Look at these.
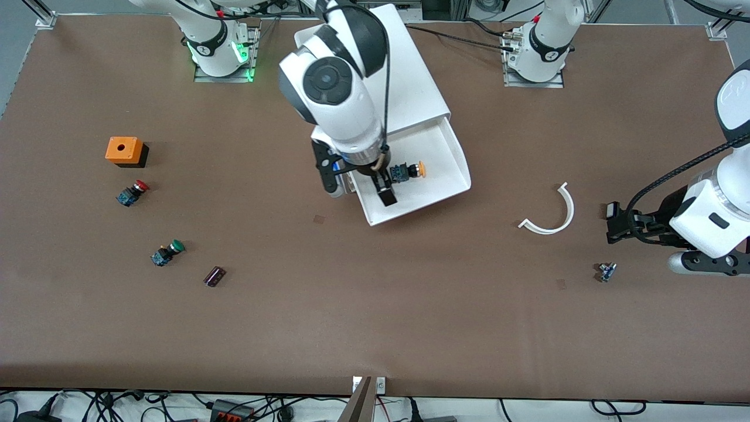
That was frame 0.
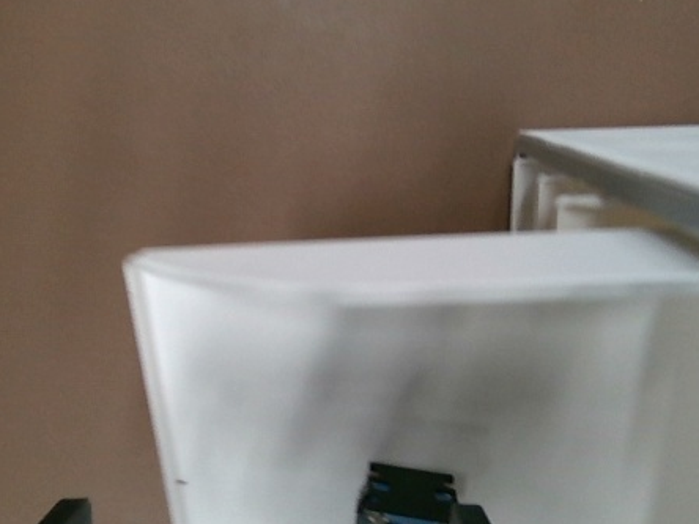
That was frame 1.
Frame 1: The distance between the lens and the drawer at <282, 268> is 17 cm.
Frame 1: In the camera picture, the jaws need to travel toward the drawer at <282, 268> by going up.
